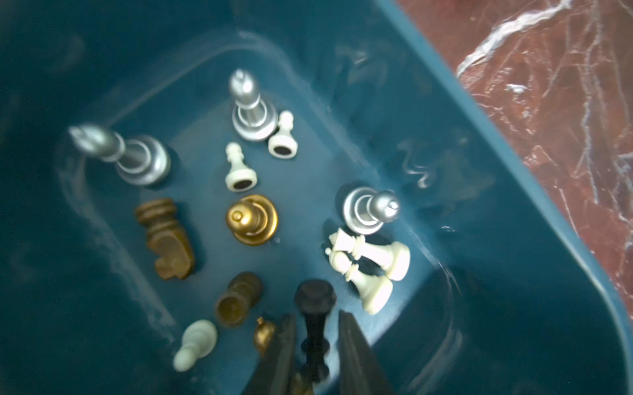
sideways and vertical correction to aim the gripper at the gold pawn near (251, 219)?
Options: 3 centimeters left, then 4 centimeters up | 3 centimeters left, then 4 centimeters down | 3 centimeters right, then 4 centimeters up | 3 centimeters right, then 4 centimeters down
3 centimeters left, then 4 centimeters up
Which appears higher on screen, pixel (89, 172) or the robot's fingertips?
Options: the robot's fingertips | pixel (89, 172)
pixel (89, 172)
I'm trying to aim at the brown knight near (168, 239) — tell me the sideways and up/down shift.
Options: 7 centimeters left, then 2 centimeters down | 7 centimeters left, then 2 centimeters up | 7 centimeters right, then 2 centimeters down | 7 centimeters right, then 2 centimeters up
7 centimeters left, then 2 centimeters up
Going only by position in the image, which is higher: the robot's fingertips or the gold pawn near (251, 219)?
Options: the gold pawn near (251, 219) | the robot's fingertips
the gold pawn near (251, 219)
